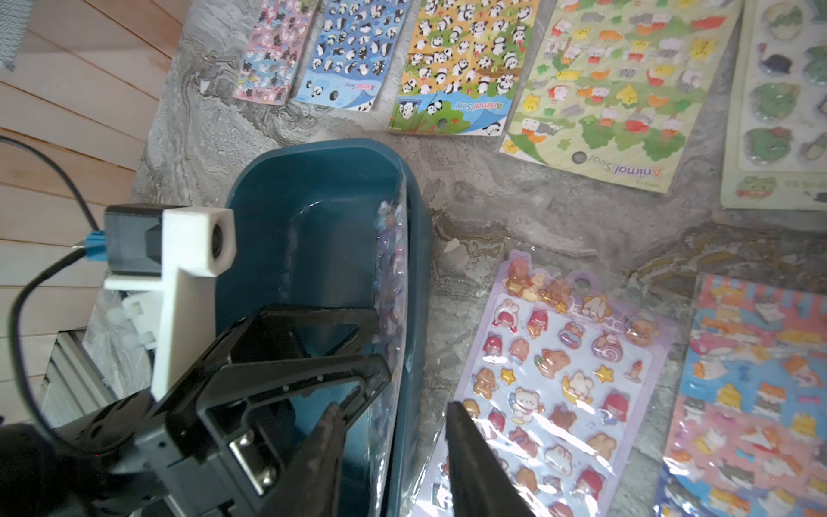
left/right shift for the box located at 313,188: Left: 75 millimetres
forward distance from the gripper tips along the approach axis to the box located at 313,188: 185 millimetres
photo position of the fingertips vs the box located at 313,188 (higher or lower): Lower
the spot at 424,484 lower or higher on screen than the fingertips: Lower
